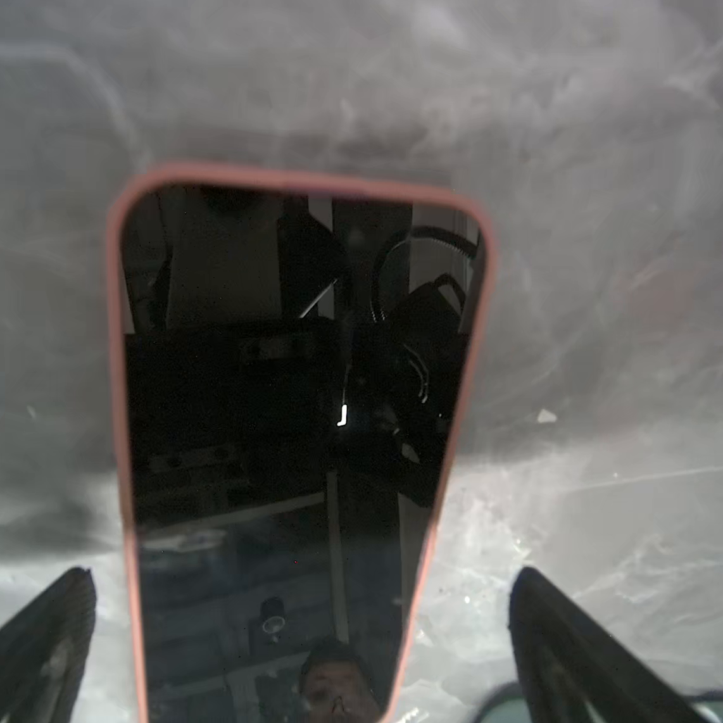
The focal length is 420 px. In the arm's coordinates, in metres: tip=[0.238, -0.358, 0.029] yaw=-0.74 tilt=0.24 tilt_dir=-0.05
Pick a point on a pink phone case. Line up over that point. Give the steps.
Pink phone case: at (114, 361)
Going straight down, the gripper lands at: (288, 532)
Offset right in the picture ≈ -0.037 m
Offset up in the picture ≈ 0.048 m
Picture right, in the arm's axes = (cos(yaw), sin(yaw)) = (cos(-0.74), sin(-0.74)) = (0.738, -0.674)
Picture up, in the arm's axes = (-sin(yaw), cos(yaw)) = (0.674, 0.738)
Move = offset right × picture right + offset up × picture up = -0.037 × (0.738, -0.674) + 0.048 × (0.674, 0.738) = (0.005, 0.060) m
Target = tip + move = (0.238, -0.358) + (0.005, 0.060) = (0.243, -0.298) m
Length of the move = √(0.005² + 0.060²) = 0.060 m
Lined up already (within 0.02 m)? 0.060 ≥ 0.02, so no
